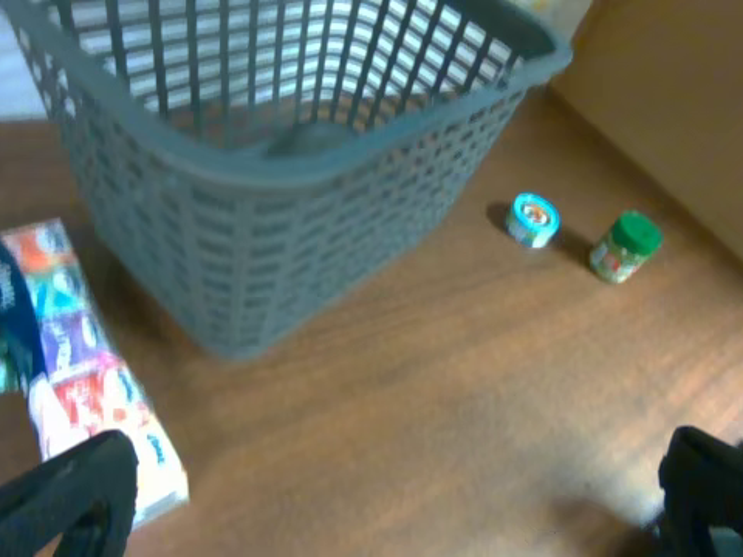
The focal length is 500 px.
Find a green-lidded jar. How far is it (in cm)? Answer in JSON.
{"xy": [627, 245], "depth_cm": 68.1}
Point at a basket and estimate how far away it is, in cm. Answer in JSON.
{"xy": [280, 126], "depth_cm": 64.9}
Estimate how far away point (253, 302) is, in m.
0.374
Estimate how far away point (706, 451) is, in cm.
8.5
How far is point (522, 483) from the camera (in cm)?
49.2
